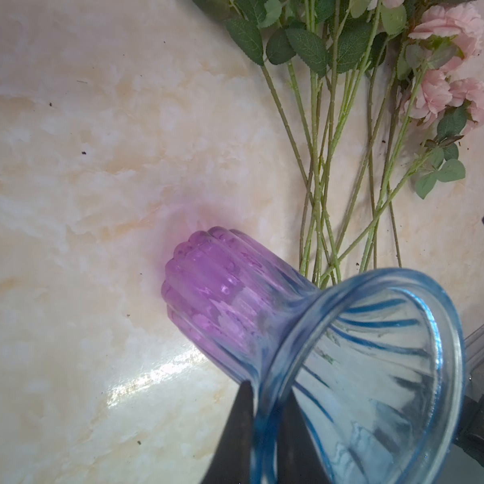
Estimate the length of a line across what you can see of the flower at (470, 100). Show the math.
True size: about 7.2 cm
Edge pixels: (460, 80), (482, 124)
Size in the image = sqrt((482 - 460)^2 + (124 - 80)^2) = 49 px
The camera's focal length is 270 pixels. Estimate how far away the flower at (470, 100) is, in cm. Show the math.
Distance from the camera = focal length * true size / size in the image = 270 * 7.2 / 49 = 39.7 cm
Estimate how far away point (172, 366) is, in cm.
28.0
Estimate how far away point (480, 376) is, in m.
0.536
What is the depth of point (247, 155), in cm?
29.7
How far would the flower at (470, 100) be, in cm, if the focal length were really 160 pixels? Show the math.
Distance from the camera = focal length * true size / size in the image = 160 * 7.2 / 49 = 23.5 cm
